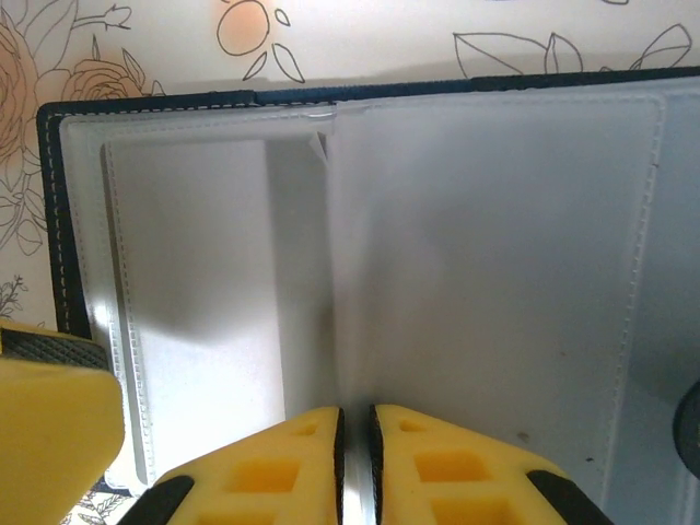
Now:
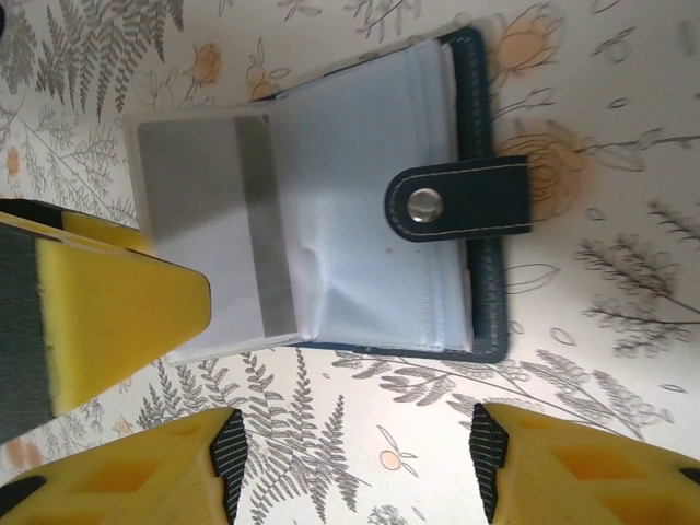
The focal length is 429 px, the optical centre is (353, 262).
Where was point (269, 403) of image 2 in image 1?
out of view
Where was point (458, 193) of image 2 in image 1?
out of view
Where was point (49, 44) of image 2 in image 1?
out of view
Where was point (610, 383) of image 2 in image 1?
out of view
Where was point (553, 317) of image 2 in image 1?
out of view
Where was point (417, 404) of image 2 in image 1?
out of view
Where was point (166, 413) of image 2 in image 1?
out of view
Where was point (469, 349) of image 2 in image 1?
out of view
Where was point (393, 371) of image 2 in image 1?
out of view
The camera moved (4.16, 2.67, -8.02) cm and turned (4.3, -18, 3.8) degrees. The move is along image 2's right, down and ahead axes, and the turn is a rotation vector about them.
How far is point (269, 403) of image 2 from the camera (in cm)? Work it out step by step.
In image 1: out of view, so can't triangulate
Estimated depth ≈ 19.6 cm
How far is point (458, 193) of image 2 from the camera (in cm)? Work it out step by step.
In image 1: out of view, so can't triangulate
Estimated depth ≈ 12.0 cm
